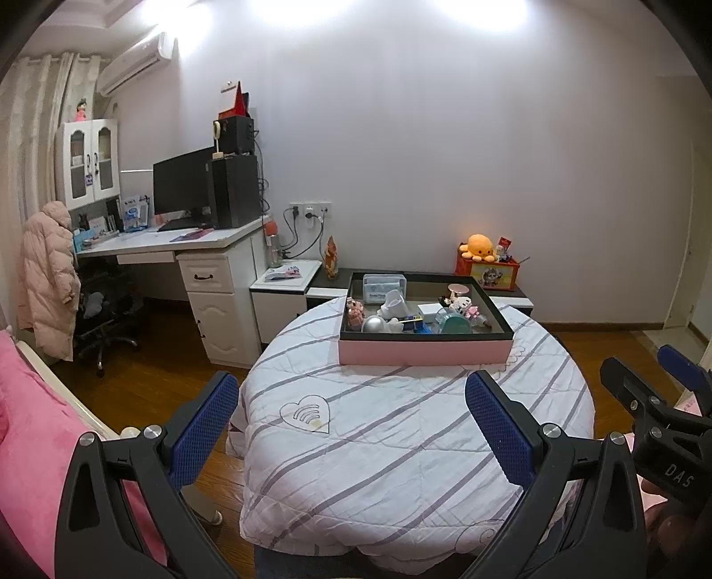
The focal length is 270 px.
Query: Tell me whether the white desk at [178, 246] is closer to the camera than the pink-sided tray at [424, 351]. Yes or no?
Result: no
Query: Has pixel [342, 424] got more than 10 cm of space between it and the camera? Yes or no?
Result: yes
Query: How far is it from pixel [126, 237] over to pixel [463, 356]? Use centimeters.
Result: approximately 211.9 cm
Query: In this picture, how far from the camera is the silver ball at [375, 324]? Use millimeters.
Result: approximately 446 mm
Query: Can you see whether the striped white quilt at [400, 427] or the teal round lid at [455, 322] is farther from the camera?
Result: the teal round lid
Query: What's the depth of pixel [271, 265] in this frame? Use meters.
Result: approximately 1.549 m
